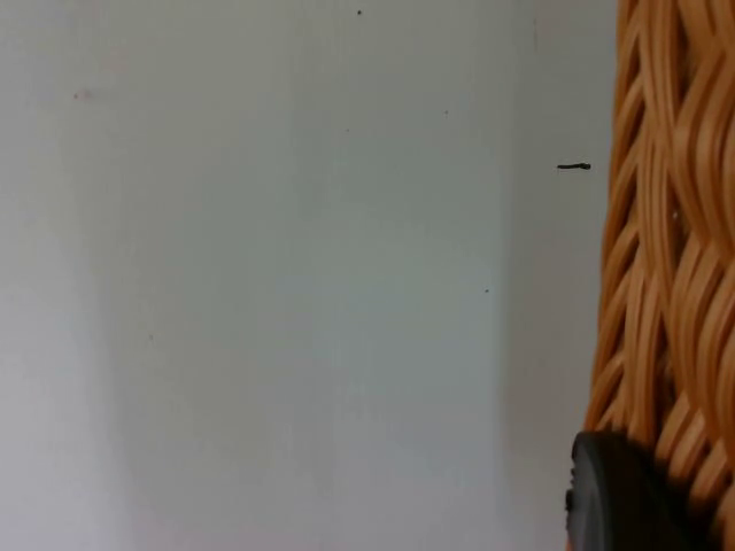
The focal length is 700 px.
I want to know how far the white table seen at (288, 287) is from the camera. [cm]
24 cm or so.
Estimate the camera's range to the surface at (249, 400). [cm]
About 25 cm from the camera.
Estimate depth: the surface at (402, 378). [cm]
27 cm or so.
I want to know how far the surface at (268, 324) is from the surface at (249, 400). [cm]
Around 3 cm.
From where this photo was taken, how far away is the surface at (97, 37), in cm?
Approximately 21 cm.
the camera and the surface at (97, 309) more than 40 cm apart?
no
